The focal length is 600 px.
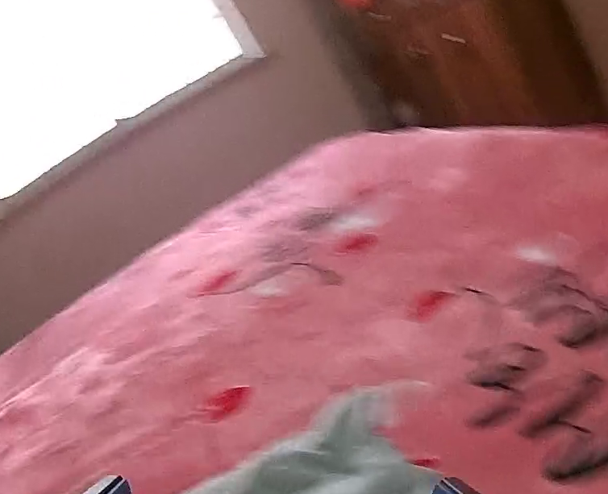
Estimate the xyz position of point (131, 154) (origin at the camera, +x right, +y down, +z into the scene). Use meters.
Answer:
(-0.701, -0.398, 2.392)

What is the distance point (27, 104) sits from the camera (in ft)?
7.685

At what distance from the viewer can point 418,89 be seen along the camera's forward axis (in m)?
2.224

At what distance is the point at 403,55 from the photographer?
2186mm

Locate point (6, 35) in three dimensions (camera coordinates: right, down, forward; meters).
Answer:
(-1.262, -0.975, 2.275)

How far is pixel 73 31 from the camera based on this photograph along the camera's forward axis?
92.38 inches

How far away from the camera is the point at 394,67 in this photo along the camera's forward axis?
2295 mm

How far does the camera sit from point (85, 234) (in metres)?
2.381

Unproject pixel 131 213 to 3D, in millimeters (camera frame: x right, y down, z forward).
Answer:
(-705, -151, 2418)

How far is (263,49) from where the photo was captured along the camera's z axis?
8.030ft

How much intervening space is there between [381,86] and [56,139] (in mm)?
1386

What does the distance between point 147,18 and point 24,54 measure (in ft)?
1.797

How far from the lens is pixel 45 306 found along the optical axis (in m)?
2.367

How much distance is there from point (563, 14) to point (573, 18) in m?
0.034

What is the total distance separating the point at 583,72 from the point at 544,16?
0.209 m

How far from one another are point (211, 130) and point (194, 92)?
7.00 inches

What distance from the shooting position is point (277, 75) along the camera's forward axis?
247.7 centimetres

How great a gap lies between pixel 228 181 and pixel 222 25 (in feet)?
2.312
